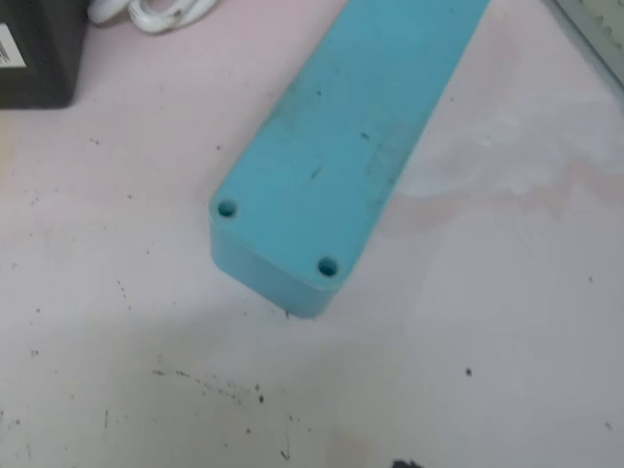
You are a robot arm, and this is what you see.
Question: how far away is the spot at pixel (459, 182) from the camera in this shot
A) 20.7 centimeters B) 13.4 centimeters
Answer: A)

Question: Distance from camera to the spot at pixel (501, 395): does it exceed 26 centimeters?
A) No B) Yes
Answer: A)

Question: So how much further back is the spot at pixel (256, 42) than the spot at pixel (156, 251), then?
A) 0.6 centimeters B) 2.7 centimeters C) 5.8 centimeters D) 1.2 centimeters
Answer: C)

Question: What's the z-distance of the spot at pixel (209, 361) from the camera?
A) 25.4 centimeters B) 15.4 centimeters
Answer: B)

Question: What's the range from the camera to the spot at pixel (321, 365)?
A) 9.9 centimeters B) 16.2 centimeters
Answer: B)

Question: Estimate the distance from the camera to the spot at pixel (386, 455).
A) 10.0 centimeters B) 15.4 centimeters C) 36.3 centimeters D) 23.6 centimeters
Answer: B)

